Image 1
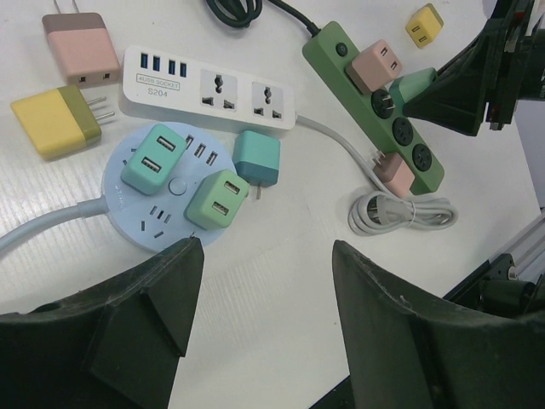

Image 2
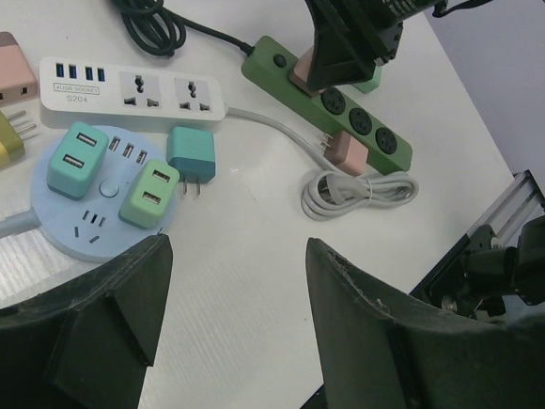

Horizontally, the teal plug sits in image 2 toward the left.
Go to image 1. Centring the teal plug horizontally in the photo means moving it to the right.
